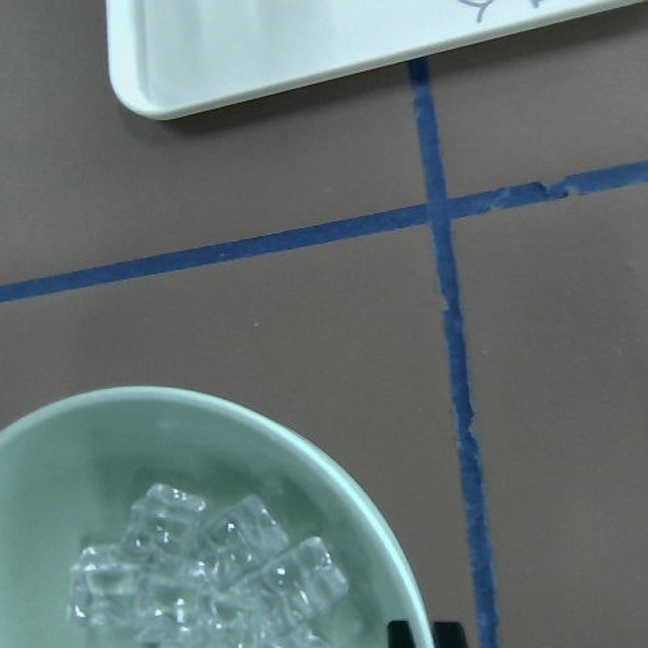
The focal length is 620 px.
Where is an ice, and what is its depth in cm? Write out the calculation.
Pixel: (105, 577)
Opposite edges: (72, 583), (137, 588)
Apparent span = √((137 - 72)² + (588 - 583)²) = 65 px
True span ≈ 2.1 cm
Depth = focal length · true span / apparent span = 620 · 2.1 / 65 = 20.0 cm
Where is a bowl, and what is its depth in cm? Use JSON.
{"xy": [49, 489], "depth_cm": 20.1}
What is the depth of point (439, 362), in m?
0.294
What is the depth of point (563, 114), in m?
0.292
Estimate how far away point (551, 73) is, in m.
0.295
